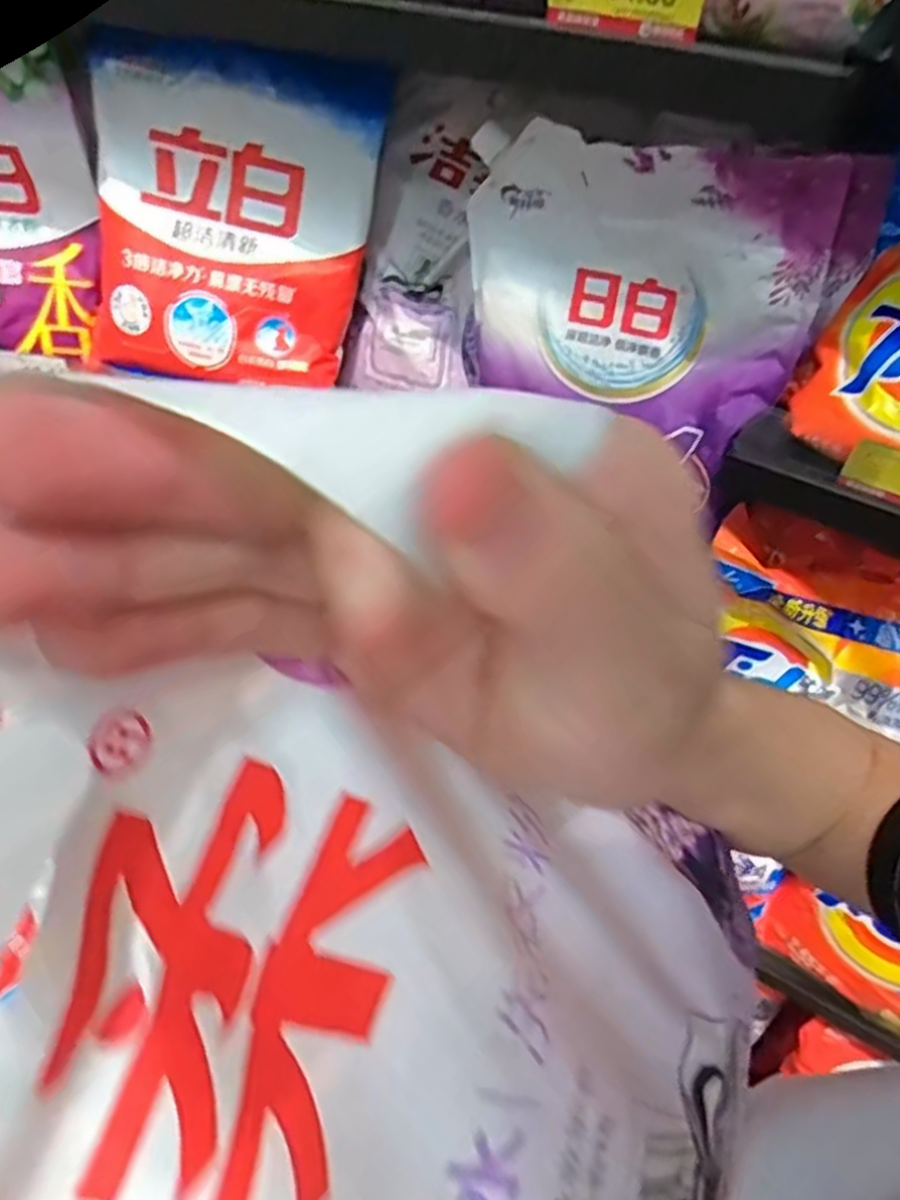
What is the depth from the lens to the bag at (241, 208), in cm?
67.7
